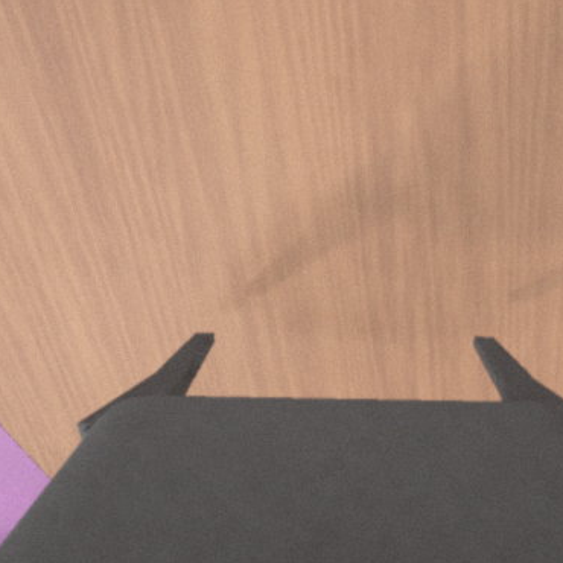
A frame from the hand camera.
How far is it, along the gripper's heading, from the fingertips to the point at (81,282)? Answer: 1.7 centimeters
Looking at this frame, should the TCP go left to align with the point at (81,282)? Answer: yes
